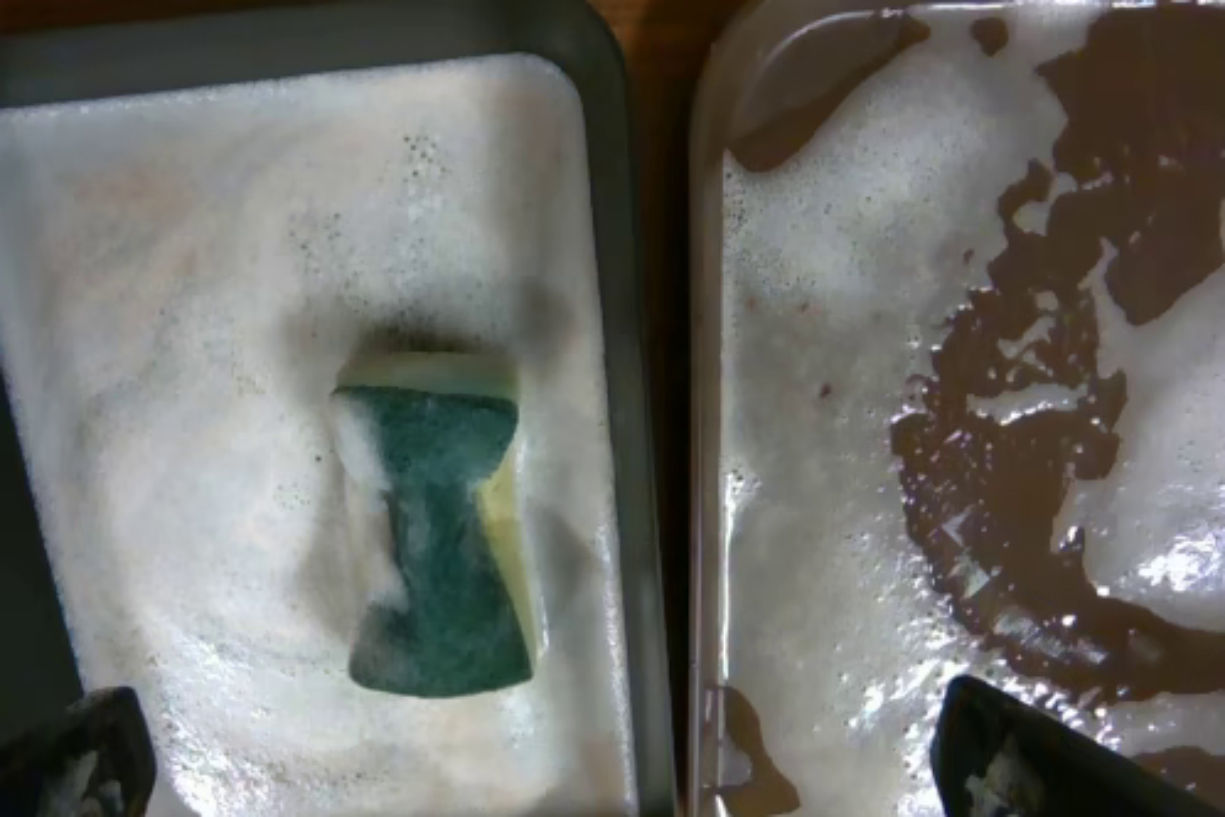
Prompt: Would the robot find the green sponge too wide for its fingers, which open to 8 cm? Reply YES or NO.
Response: NO.

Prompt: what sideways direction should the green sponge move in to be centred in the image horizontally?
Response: right

